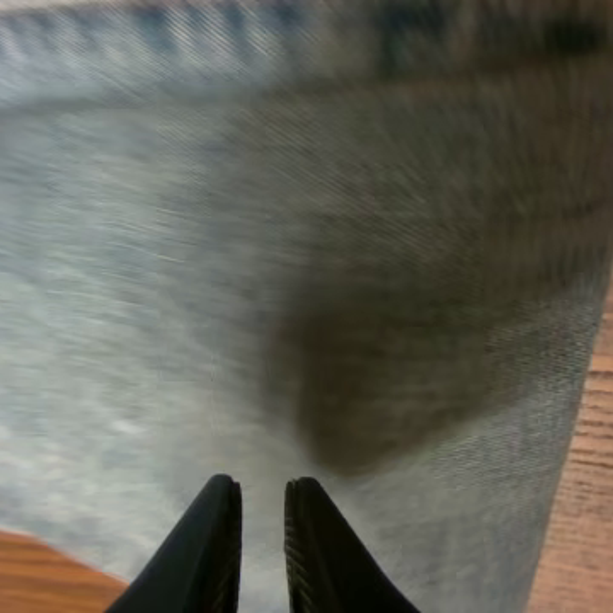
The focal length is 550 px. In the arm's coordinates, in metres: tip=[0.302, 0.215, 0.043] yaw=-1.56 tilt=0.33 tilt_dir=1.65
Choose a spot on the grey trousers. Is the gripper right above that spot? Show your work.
Grey trousers: pixel (150, 246)
Where the gripper would land: (326, 364)
Gap right in the picture ≈ -0.046 m
Gap up in the picture ≈ 0.025 m
Picture right, in the arm's axes = (cos(yaw), sin(yaw)) = (cos(-1.56), sin(-1.56)) = (0.011, -1.000)
Picture up, in the arm's axes = (-sin(yaw), cos(yaw)) = (1.000, 0.011)
Move = gap right × picture right + gap up × picture up = -0.046 × (0.011, -1.000) + 0.025 × (1.000, 0.011) = (0.024, 0.046) m
Target = tip + move = (0.302, 0.215) + (0.024, 0.046) = (0.326, 0.261) m
Distance to move = √(0.024² + 0.046²) = 0.052 m
Lined up (within 0.02 m)? 0.052 ≥ 0.02, so no
